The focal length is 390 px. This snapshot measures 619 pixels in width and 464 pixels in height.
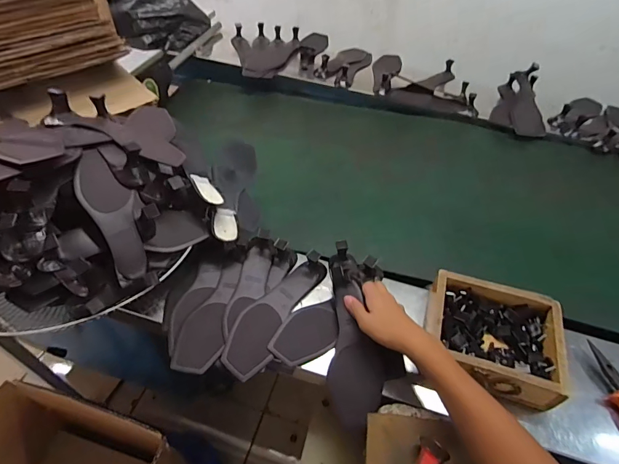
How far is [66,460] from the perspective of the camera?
784mm

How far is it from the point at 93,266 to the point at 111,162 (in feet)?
0.498

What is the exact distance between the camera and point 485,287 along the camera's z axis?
599mm

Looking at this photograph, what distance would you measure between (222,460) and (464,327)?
3.154 feet

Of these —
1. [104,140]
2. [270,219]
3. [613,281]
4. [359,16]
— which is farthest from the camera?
[359,16]

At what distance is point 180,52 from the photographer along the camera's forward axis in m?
1.138

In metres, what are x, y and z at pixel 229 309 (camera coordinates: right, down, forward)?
(-0.124, 0.121, 0.607)

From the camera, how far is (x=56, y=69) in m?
0.783

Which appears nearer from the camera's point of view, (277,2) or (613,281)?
(613,281)

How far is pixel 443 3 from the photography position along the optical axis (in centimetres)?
158.2

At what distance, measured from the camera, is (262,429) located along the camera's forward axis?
4.159ft

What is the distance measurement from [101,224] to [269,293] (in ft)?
0.861

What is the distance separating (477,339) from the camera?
57.9 centimetres

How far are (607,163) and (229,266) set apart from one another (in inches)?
37.16

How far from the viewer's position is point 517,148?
100.8cm

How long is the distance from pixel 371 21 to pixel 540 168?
1112 mm

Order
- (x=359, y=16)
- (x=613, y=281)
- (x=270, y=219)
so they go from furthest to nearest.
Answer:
(x=359, y=16), (x=613, y=281), (x=270, y=219)

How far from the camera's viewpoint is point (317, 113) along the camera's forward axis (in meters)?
1.078

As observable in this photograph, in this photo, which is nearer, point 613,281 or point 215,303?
point 215,303

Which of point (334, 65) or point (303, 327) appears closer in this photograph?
point (303, 327)

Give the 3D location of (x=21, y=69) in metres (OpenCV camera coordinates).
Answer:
(-0.557, -0.314, 0.754)

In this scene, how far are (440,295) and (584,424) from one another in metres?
0.252

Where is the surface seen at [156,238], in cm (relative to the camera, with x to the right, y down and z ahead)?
(-22.8, 1.0, 58.3)
